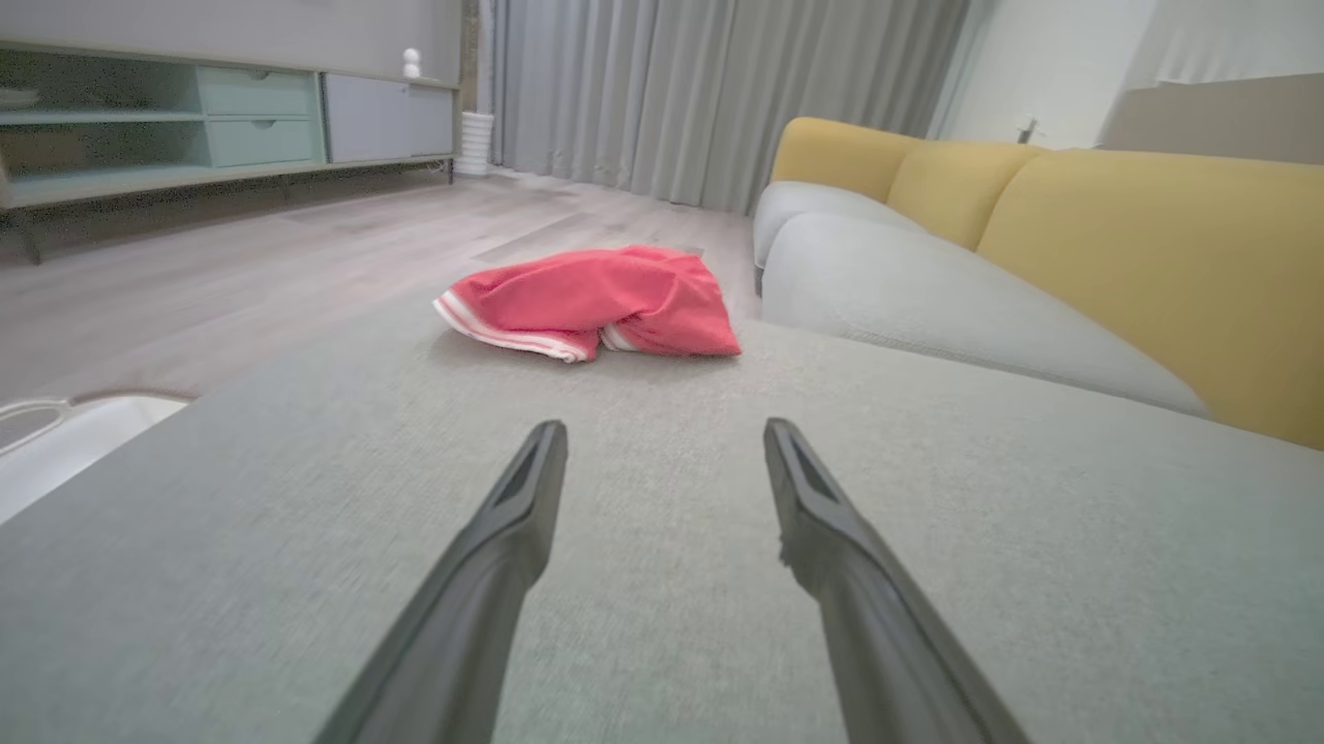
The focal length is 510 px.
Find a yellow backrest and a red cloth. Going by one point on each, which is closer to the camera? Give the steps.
Yellow backrest: at (1170, 239), depth ≈ 84.1 cm
Red cloth: at (632, 296), depth ≈ 33.9 cm
Depths: 33.9 < 84.1
Closer to the camera: red cloth
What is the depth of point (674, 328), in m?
0.341
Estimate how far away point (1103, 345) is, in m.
0.735
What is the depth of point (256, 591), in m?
0.171
